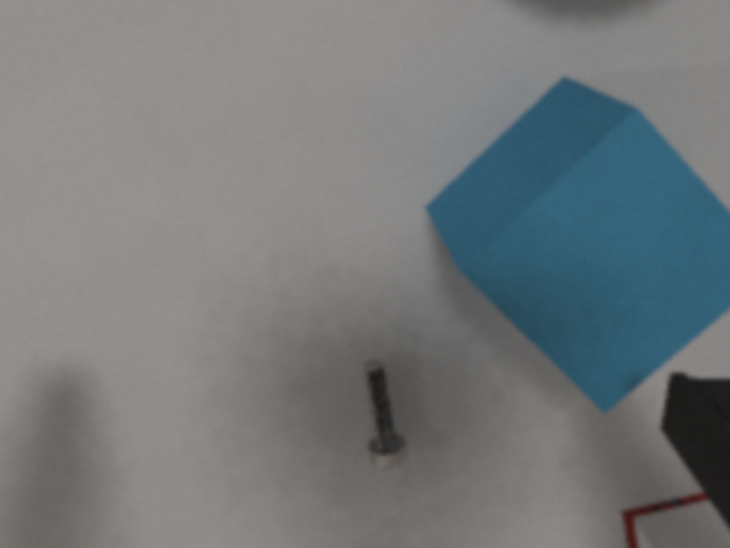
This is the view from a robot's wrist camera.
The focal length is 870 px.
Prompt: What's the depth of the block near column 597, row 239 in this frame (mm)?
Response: It's about 130 mm away.

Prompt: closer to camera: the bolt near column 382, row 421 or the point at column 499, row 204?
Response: The point at column 499, row 204 is closer to the camera.

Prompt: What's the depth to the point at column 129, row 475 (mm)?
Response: About 176 mm from the camera.

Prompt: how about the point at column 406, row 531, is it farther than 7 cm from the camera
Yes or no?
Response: yes

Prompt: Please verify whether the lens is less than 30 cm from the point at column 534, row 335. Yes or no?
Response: yes

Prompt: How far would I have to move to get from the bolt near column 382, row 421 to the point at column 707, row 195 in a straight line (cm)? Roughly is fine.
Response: 7 cm

